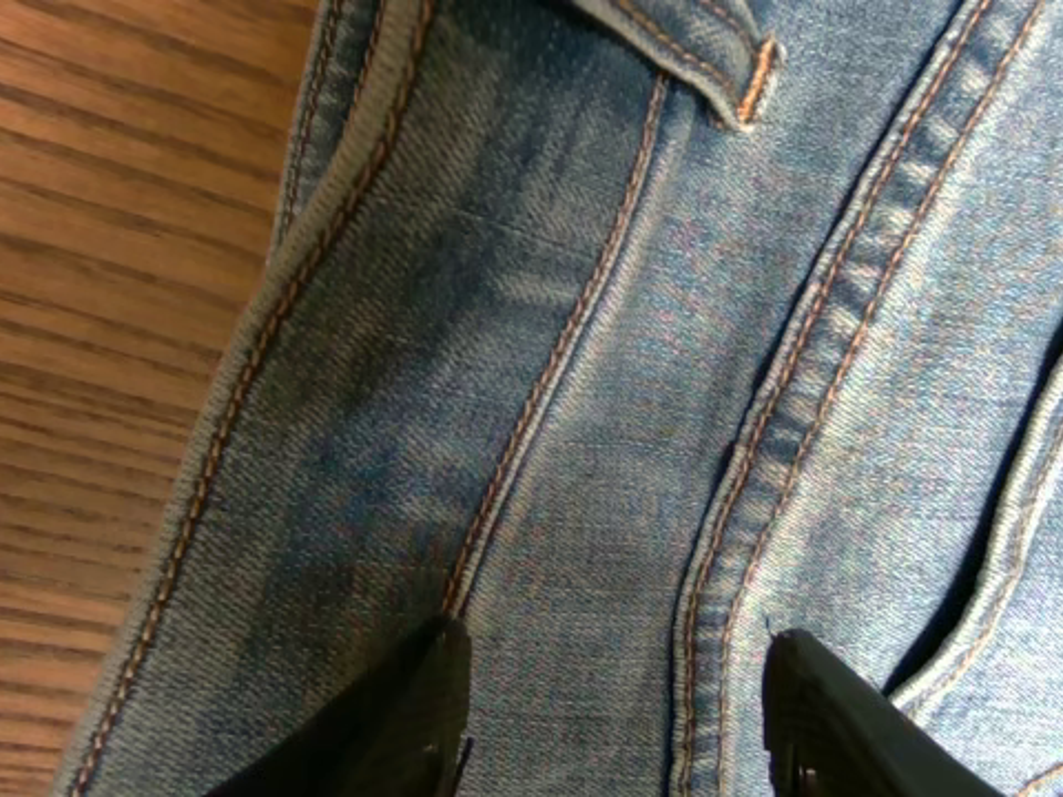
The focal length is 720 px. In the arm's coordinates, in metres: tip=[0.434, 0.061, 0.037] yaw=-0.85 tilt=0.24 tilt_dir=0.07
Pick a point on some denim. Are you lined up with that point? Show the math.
Denim: pixel (785, 322)
Spot straight below the gripper: (597, 571)
Offset right in the image: about 0.029 m
Offset up in the image: about 0.041 m
Image right, in the arm's axes = (cos(yaw), sin(yaw)) = (cos(-0.85), sin(-0.85)) = (0.660, -0.751)
Image up, in the arm's axes = (-sin(yaw), cos(yaw)) = (0.751, 0.660)
Move = offset right * image right + offset up * image up = 0.029 * (0.660, -0.751) + 0.041 * (0.751, 0.660) = (0.050, 0.005) m
Target = tip + move = (0.434, 0.061) + (0.050, 0.005) = (0.484, 0.066) m
Length of the move = sqrt(0.050^2 + 0.005^2) = 0.050 m
Lined up (within 0.02 m)? 0.050 >= 0.02, so no
